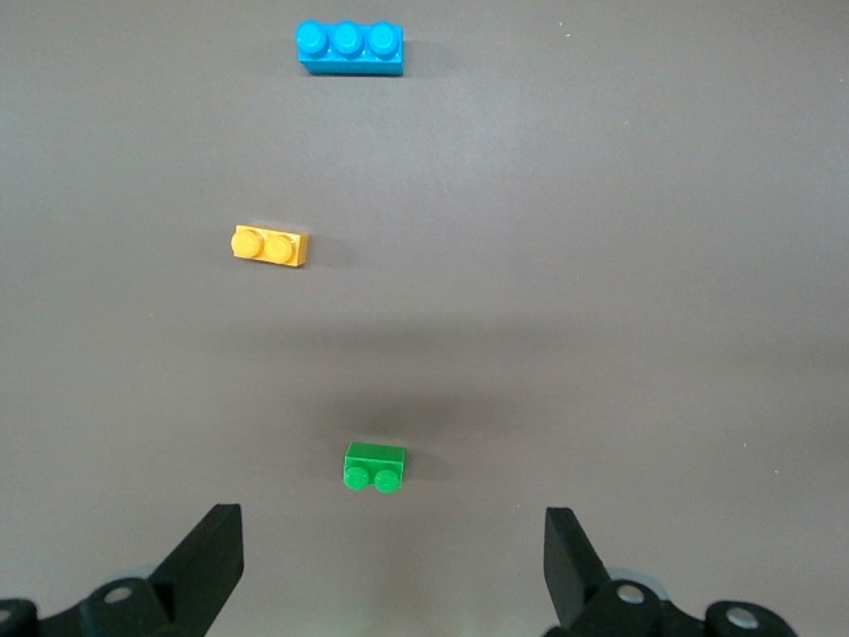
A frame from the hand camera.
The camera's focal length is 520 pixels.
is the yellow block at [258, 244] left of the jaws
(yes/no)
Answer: Yes
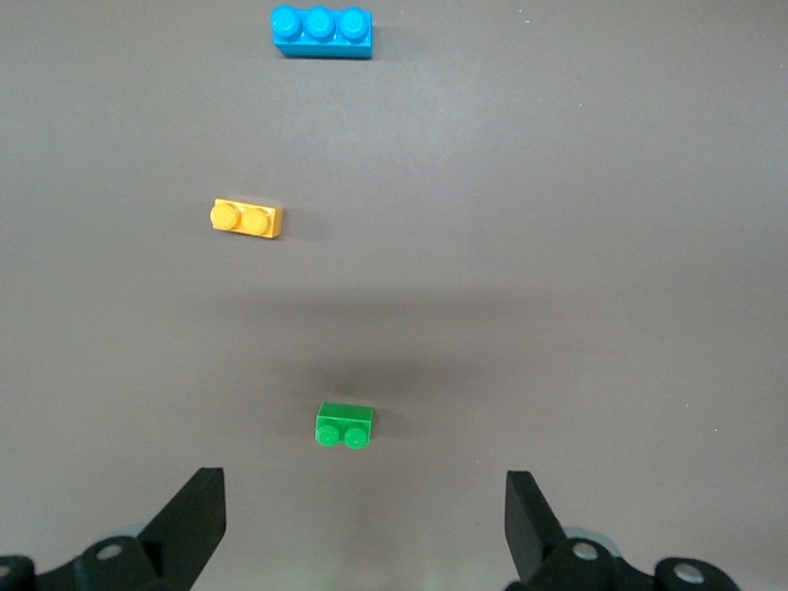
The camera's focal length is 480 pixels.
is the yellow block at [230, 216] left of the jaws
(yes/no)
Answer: Yes
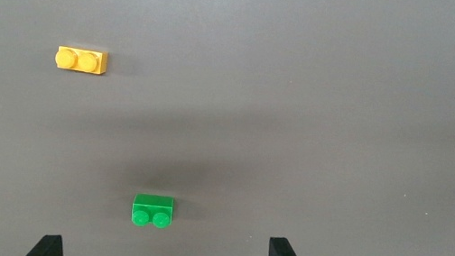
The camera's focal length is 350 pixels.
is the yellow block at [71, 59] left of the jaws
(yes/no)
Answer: Yes
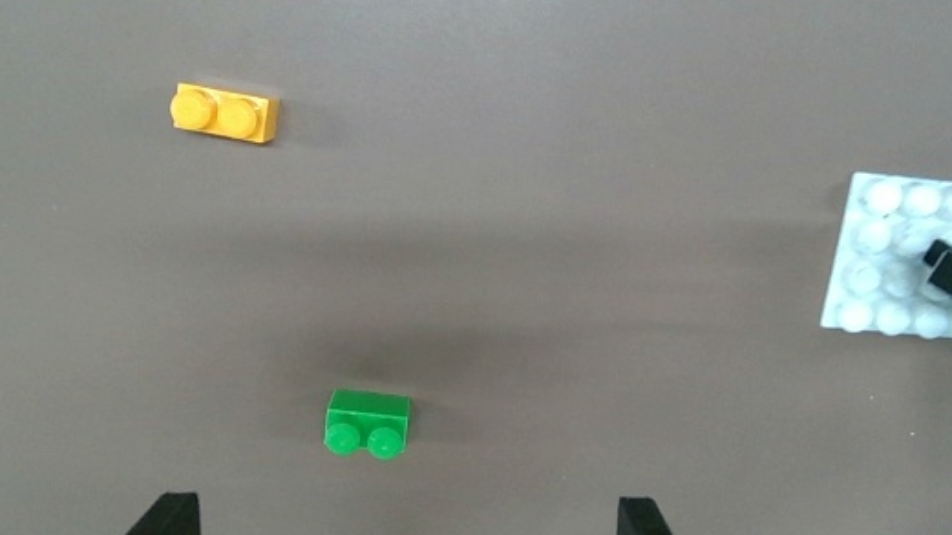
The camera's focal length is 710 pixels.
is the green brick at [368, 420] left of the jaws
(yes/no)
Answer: Yes
